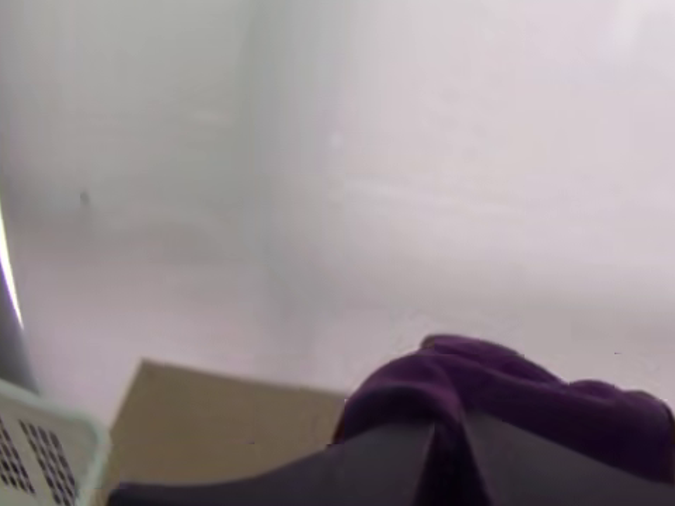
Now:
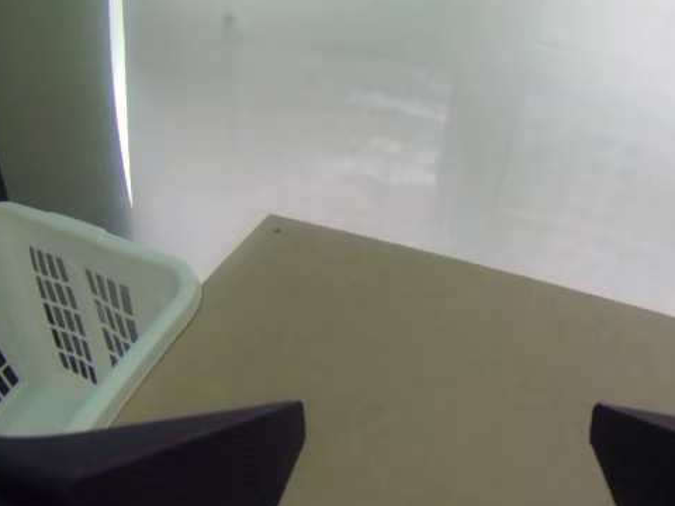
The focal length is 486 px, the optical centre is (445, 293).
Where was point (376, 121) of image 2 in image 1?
[210, 271]
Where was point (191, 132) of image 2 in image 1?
[67, 276]
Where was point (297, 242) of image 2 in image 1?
[167, 384]
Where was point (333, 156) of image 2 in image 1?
[182, 297]
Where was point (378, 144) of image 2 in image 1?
[214, 287]
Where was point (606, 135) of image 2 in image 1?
[386, 269]
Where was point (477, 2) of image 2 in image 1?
[275, 178]
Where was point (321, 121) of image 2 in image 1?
[168, 271]
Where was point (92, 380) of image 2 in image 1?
[30, 492]
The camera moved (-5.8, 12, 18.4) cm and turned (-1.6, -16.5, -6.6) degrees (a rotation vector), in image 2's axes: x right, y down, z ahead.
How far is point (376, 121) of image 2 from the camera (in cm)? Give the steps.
In image 1: (210, 271)
Lens distortion: too large to triangulate
Estimated depth ≈ 53.6 cm
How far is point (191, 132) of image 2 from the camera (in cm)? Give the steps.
In image 1: (67, 276)
Lens distortion: too large to triangulate
Estimated depth ≈ 59.9 cm
